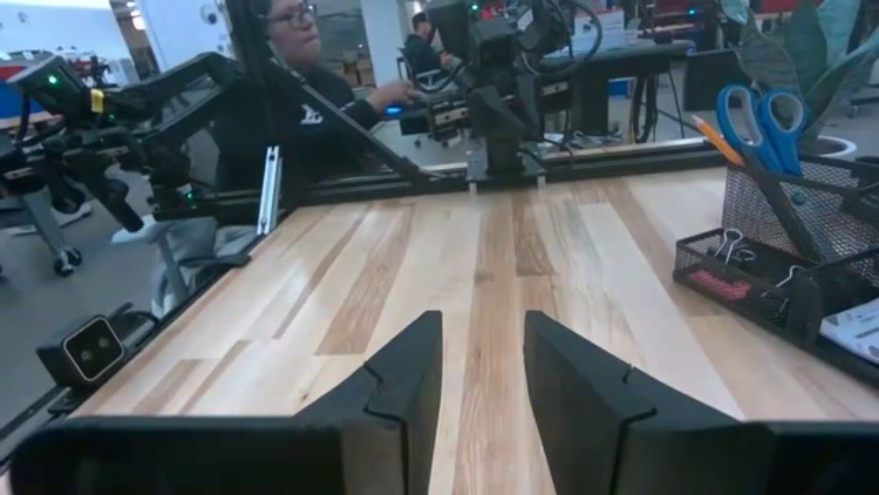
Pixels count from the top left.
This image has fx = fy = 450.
[request] how much to nudge the hand left or right for the blue-handled scissors
Round it.
[reply] 27 centimeters right
[request] Given the gripper's current pointing direction, how far ahead of the fingertips is the blue-handled scissors? Round it.
[reply] 29 centimeters
[request] Figure out whether the orange pencil lies left or right of the hand.
[reply] Right
[request] in my own camera frame should I move up or down so I'm pointing straight at the orange pencil
[reply] Up
[request] Tell me how much farther the gripper must advance to line up with the orange pencil. Round it.
[reply] 30 centimeters
